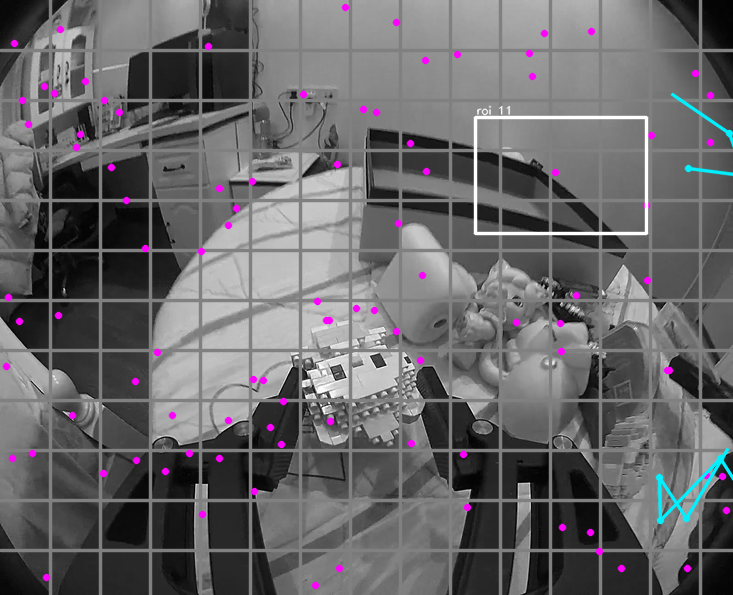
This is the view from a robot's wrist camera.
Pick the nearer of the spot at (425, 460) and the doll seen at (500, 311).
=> spot at (425, 460)
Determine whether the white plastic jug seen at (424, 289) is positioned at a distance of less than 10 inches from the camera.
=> Yep
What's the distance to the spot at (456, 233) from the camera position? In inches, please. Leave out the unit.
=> 7.7
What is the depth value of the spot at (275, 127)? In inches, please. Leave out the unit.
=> 46.3
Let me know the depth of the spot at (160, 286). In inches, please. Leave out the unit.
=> 45.0
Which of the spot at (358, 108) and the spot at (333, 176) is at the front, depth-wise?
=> spot at (333, 176)
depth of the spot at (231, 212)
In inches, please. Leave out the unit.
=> 43.5
